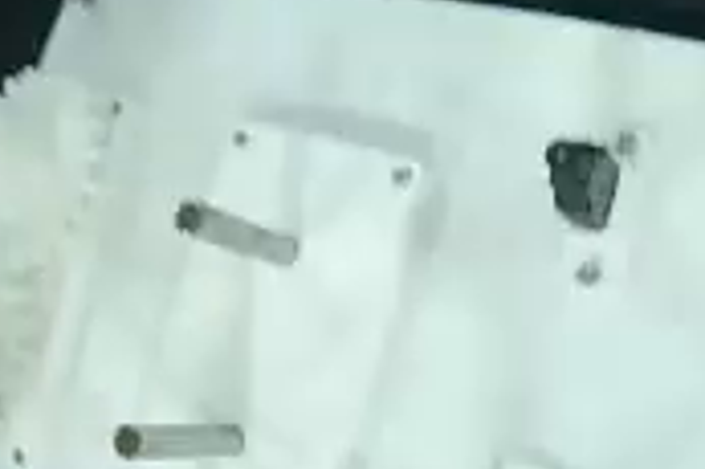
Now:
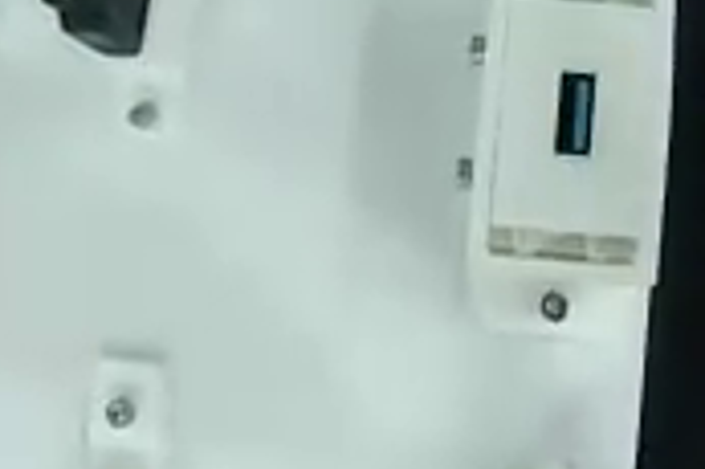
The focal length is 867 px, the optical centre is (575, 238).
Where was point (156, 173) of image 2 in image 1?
[589, 323]
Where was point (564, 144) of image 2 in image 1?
out of view
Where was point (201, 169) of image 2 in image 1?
[629, 328]
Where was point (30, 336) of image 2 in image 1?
[448, 431]
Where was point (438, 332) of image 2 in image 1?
out of view
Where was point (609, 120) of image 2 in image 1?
out of view
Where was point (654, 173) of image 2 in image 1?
out of view
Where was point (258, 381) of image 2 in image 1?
out of view
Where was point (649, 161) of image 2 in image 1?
out of view
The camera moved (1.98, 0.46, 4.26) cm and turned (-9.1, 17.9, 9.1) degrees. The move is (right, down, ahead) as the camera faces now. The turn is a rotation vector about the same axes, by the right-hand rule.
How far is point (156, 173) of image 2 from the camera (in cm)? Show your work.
In image 1: (589, 323)
Lens distortion: too large to triangulate
Depth ≈ 14.3 cm
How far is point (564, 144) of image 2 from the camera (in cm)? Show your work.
In image 1: out of view, so can't triangulate
Depth ≈ 12.7 cm
